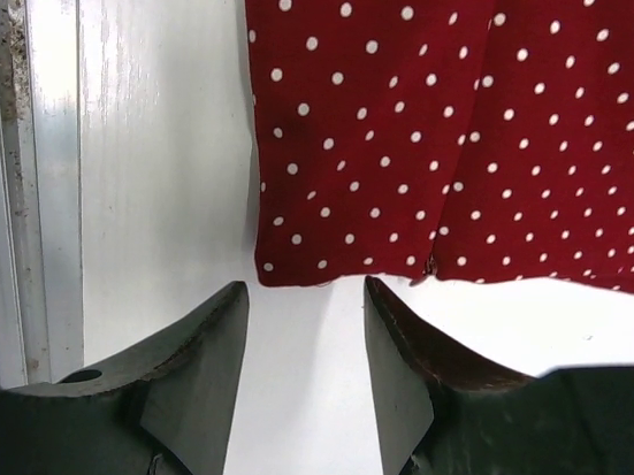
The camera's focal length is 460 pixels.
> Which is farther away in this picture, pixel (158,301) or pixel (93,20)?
pixel (158,301)
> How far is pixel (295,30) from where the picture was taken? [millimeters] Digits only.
124
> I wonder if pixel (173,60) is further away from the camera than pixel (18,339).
No
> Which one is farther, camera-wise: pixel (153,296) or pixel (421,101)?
pixel (153,296)
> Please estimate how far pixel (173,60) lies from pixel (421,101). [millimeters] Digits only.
75
